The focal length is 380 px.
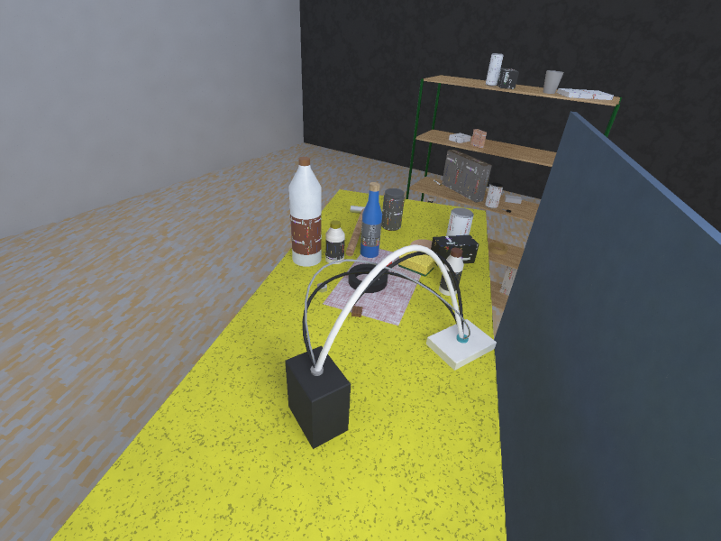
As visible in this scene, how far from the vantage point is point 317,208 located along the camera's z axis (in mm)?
1058

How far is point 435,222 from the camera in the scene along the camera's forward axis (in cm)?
144.1

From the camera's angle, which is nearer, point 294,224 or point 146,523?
point 146,523

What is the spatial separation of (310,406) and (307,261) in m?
0.59

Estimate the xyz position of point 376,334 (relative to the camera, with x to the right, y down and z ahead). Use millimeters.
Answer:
(38, 154, 908)

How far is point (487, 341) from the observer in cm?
87.3

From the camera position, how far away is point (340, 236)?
1.11 m

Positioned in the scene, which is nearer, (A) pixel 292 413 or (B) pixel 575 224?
(A) pixel 292 413

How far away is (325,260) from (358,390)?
50.0cm

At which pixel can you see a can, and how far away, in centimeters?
(460,222), 124.7 centimeters

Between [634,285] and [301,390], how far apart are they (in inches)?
24.94

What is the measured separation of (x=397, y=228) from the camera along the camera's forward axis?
1355 millimetres

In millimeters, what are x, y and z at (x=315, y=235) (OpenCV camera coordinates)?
(-128, -100, 1097)

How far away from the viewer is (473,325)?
0.92m

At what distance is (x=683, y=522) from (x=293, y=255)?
0.97 metres

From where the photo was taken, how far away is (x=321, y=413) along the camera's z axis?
24.32 inches

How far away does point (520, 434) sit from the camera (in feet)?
3.99

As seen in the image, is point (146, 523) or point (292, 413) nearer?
point (146, 523)

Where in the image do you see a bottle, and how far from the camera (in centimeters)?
(305, 215), 104.9 centimeters
